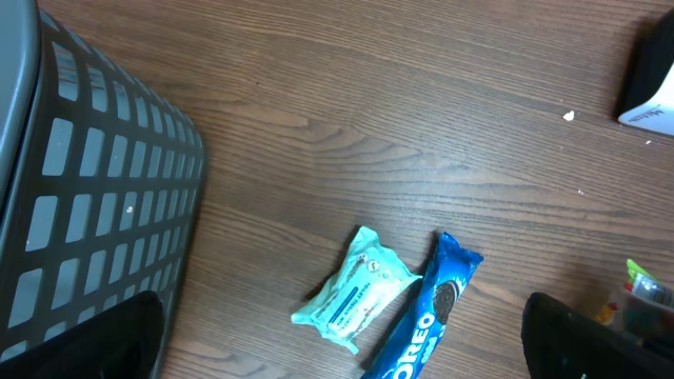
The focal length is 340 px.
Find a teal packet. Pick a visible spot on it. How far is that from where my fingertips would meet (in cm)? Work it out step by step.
Where the fingertips would meet: at (335, 311), depth ≈ 9.5 cm
Teal packet: at (373, 277), depth ≈ 35.7 cm
Ahead = object depth − fingertip depth = 35.7 − 9.5 = 26.2 cm
Right of the fingertips ≈ 3.7 cm
Down from the fingertips ≈ 5.7 cm
Straight-line distance = √(ahead² + right² + down²) = √(26.2² + 3.7² + 5.7²) = 27.1 cm
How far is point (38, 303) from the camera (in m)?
0.172
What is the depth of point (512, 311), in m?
0.386
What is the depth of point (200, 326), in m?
0.399
